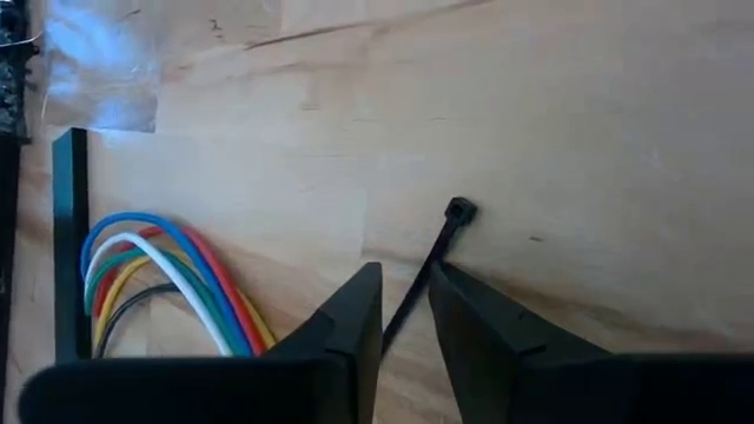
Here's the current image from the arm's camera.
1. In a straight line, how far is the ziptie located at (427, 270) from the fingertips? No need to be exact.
0.02 m
